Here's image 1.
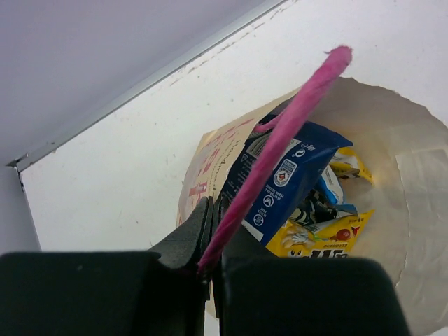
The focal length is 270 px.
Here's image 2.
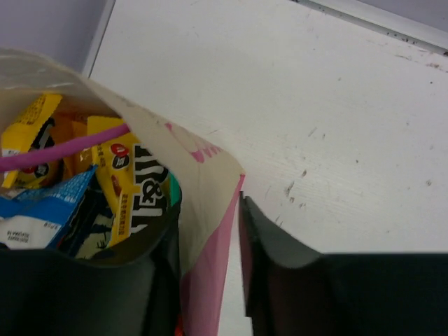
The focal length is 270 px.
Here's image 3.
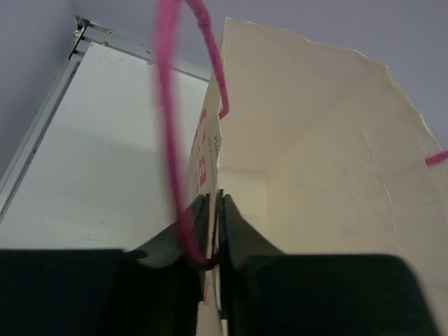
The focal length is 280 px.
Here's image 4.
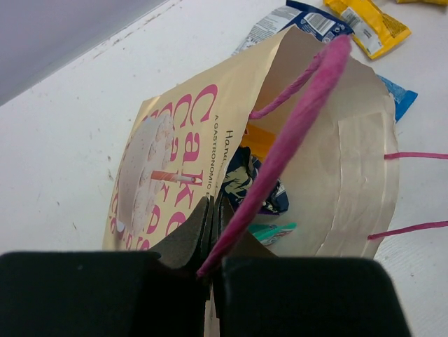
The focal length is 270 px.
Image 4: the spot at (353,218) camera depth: 9.6 inches
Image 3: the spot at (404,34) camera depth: 14.3 inches
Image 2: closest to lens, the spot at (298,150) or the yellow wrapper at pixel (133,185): The yellow wrapper at pixel (133,185)
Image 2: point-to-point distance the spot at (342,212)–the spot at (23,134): 13.7 inches
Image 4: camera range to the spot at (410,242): 14.4 inches
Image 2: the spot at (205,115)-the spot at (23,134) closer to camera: The spot at (23,134)
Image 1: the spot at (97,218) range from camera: 19.7 inches
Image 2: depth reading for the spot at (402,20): 13.9 inches
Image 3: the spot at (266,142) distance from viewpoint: 12.9 inches
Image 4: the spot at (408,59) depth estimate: 16.6 inches
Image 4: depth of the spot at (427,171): 15.1 inches
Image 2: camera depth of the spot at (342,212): 14.1 inches
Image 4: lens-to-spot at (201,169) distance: 6.3 inches
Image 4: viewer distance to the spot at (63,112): 18.4 inches
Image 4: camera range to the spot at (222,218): 4.5 inches
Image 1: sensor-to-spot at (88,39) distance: 16.8 inches
